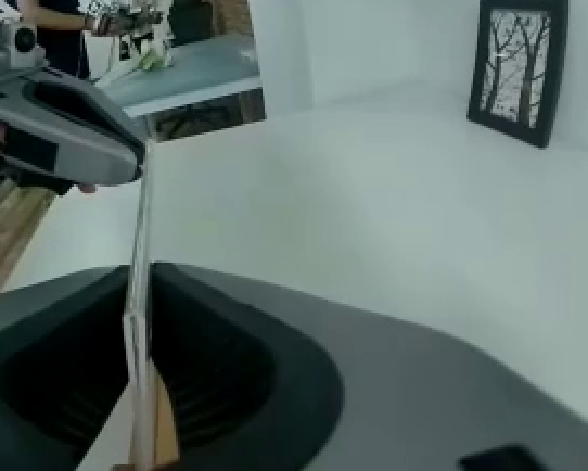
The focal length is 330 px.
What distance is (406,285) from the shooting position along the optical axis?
26.8 centimetres

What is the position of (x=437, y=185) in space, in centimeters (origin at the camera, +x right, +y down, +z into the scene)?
(14.3, -4.2, 34.8)

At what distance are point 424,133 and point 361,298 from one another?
0.847ft

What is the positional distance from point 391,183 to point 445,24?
286 mm

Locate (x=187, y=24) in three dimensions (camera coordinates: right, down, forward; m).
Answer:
(-0.702, -1.543, 2.031)

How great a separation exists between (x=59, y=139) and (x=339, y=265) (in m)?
0.225

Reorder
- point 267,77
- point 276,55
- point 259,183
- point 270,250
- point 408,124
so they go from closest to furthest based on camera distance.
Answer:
1. point 270,250
2. point 259,183
3. point 408,124
4. point 276,55
5. point 267,77

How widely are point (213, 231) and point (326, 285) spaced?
0.385 ft

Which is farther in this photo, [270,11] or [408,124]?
[270,11]

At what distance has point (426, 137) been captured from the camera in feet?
1.367

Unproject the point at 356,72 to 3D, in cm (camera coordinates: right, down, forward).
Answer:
(11.9, -25.4, 52.7)

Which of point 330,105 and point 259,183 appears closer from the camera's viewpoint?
point 259,183

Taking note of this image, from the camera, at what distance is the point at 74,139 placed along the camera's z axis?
13.5 cm

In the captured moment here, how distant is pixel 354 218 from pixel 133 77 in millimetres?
1184

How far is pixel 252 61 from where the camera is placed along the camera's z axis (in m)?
1.030

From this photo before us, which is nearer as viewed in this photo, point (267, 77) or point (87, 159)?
point (87, 159)

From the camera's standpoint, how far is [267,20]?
61.9 cm

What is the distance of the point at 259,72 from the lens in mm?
933

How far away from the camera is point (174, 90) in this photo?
0.913 meters

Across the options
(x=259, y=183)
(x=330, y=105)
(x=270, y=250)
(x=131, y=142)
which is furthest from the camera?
(x=330, y=105)

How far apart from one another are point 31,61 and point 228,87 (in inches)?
33.03

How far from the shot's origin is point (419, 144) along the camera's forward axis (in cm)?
40.8

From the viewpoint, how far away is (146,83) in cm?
100.9
